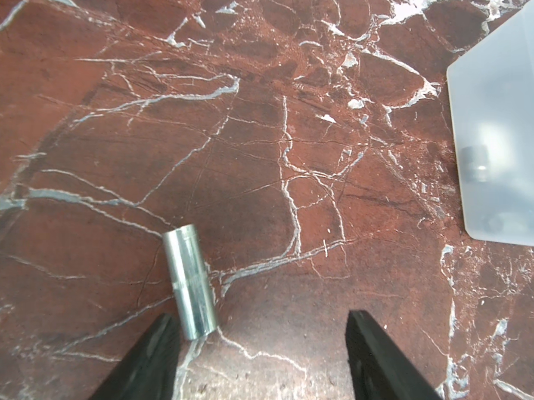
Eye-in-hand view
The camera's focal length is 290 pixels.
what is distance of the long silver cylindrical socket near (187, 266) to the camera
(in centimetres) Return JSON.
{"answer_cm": 13.7}

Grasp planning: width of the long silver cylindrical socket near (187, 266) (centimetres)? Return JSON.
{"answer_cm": 1.6}

